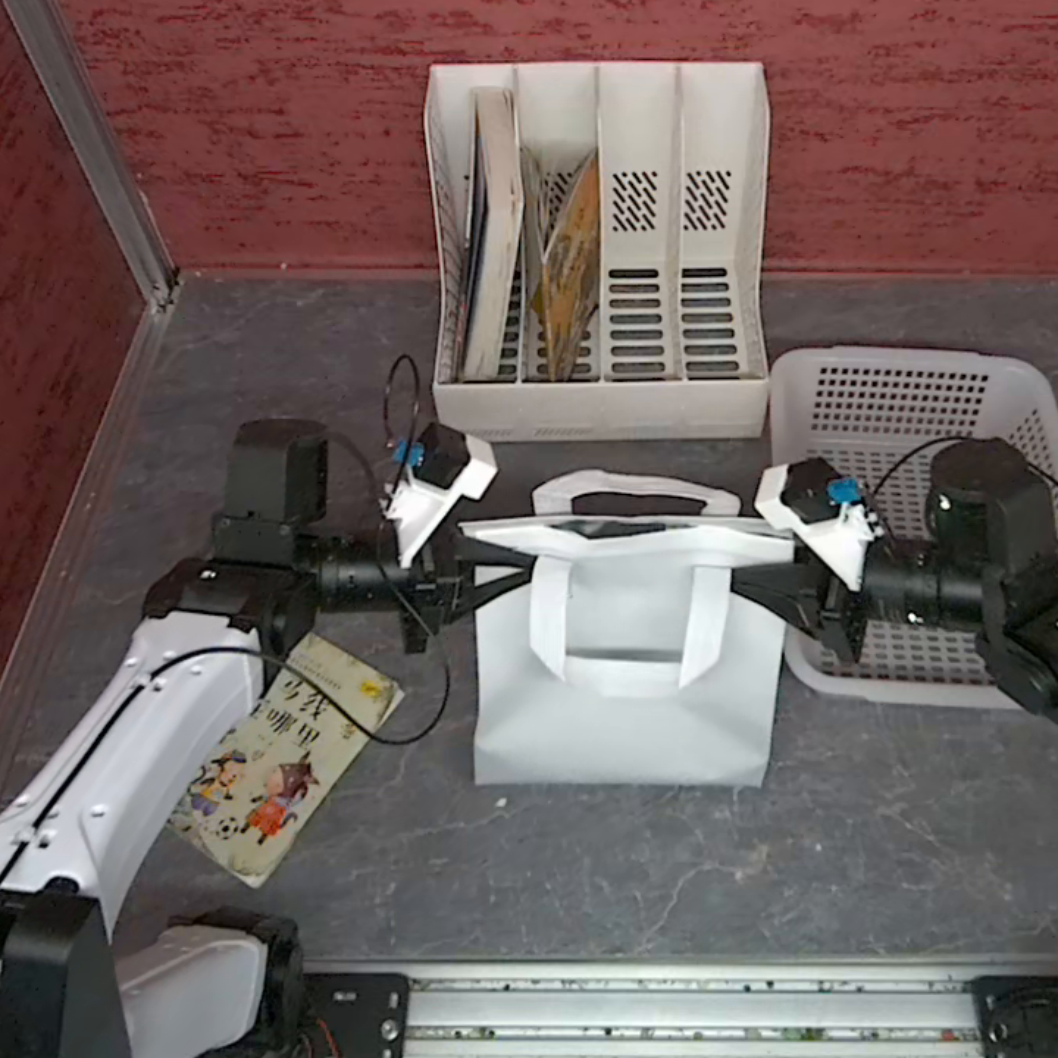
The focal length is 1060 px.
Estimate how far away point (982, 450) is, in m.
0.655
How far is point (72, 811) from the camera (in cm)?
46.2
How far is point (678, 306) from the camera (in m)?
1.188
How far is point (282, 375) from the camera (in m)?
1.147
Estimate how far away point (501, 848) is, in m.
0.839
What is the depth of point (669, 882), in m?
0.822
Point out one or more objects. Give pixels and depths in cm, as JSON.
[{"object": "yellow story book", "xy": [563, 207], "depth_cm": 96.7}, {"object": "white plastic file organizer", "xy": [587, 225], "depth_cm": 104.1}]
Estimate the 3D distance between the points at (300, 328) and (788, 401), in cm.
55.3
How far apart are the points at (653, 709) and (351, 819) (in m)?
0.276
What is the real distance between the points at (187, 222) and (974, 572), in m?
0.956
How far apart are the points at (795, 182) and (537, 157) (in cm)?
31.8
